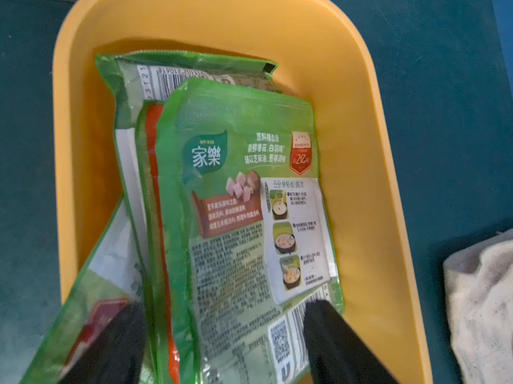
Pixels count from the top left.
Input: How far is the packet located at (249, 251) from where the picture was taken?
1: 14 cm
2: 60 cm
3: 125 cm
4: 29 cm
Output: 1
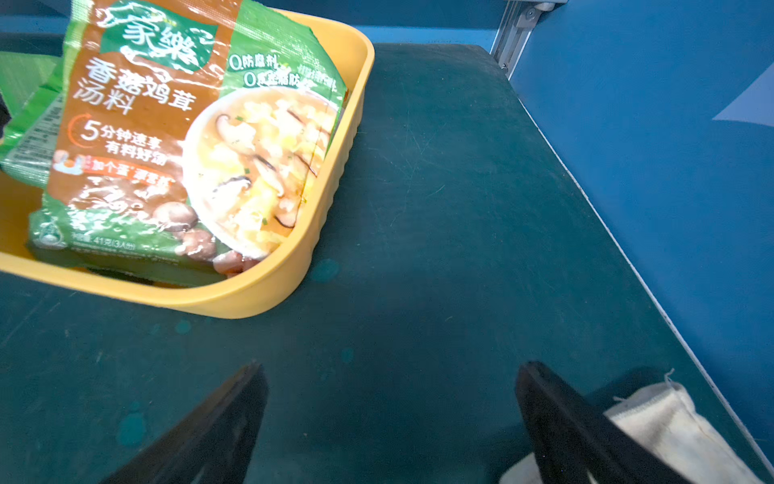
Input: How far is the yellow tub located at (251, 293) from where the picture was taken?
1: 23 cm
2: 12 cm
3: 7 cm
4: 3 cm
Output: 2
